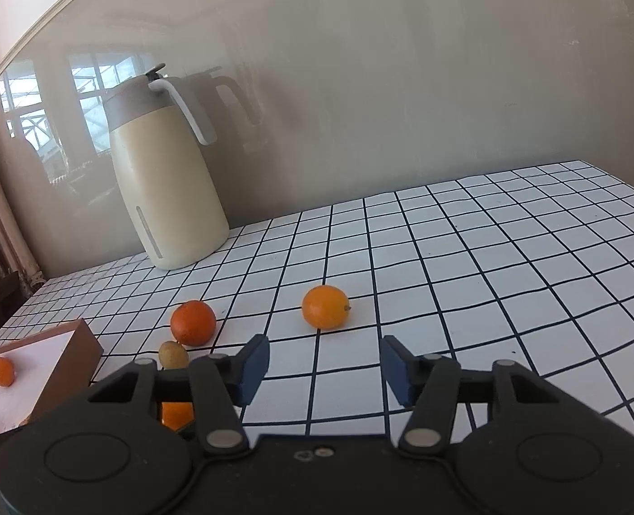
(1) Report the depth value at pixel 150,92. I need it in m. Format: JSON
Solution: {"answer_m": 0.360}
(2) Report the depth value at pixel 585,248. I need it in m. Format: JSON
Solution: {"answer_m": 0.238}
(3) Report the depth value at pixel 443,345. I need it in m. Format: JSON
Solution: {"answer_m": 0.208}
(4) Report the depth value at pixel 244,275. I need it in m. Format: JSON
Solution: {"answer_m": 0.377}
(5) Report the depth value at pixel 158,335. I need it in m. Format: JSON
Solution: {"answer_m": 0.315}
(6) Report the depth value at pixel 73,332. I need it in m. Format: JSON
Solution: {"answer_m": 0.293}
